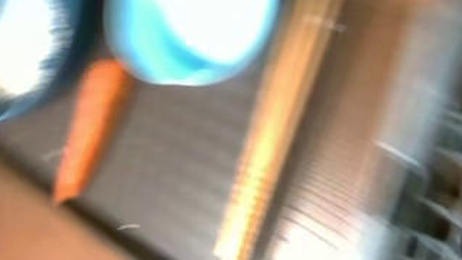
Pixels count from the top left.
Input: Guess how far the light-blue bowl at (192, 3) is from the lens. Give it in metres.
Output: The light-blue bowl at (192, 3) sits about 0.362 m away.
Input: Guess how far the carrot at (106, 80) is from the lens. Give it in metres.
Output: The carrot at (106, 80) sits about 0.389 m away.
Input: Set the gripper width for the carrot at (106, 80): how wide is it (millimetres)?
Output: Best guess: 33 mm.
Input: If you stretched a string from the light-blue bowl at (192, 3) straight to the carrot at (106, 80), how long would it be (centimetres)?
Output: About 9.9 cm, straight-line.
